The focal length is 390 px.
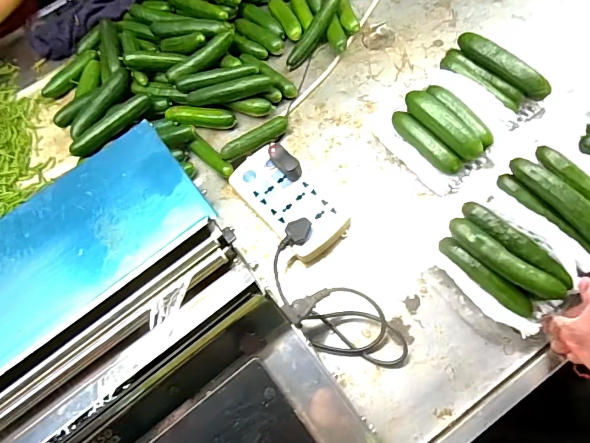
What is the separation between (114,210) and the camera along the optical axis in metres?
0.428

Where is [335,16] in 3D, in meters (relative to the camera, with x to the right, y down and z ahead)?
(0.071, -0.361, 0.682)

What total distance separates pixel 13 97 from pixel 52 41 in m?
0.134

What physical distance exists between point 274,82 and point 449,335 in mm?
469

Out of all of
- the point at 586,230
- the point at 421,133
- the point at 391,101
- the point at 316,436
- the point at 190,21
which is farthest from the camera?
the point at 190,21

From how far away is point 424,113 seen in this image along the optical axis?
1.773 ft

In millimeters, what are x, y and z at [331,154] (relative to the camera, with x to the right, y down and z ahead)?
(58, -108, 619)

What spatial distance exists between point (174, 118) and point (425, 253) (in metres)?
0.460

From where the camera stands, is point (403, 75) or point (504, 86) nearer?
point (504, 86)

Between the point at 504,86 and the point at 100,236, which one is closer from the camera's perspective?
the point at 100,236

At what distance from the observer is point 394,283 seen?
1.728 ft

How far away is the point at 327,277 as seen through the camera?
0.545m

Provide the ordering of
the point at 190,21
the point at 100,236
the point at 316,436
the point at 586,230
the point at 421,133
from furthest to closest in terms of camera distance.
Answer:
1. the point at 190,21
2. the point at 421,133
3. the point at 586,230
4. the point at 100,236
5. the point at 316,436

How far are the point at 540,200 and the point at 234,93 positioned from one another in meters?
0.470

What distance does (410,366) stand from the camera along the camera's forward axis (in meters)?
0.481

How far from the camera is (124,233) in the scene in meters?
0.417

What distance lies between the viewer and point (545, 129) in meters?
0.581

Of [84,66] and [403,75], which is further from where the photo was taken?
[84,66]

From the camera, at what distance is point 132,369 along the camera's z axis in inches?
13.99

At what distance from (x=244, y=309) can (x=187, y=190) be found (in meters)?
0.146

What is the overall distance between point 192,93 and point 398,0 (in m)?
0.417

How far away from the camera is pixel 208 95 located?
645 millimetres

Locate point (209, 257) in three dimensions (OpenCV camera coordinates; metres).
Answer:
(-0.088, 0.037, 0.396)
